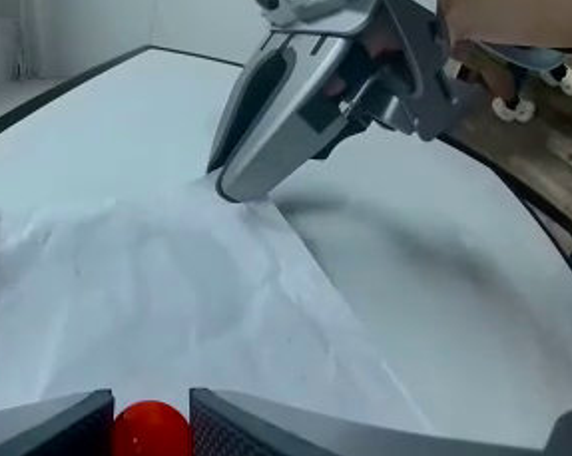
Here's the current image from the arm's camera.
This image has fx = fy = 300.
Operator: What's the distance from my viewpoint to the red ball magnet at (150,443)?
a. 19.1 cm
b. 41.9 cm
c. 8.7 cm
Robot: c. 8.7 cm
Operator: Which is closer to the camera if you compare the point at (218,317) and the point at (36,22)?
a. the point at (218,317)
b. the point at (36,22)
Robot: a. the point at (218,317)
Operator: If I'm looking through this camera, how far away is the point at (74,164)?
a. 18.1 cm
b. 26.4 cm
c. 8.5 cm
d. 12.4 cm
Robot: a. 18.1 cm
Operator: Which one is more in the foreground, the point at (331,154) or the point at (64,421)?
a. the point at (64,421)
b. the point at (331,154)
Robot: a. the point at (64,421)
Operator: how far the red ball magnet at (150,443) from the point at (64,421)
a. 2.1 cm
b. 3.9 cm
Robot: b. 3.9 cm
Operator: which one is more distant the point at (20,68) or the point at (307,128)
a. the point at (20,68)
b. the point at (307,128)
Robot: a. the point at (20,68)
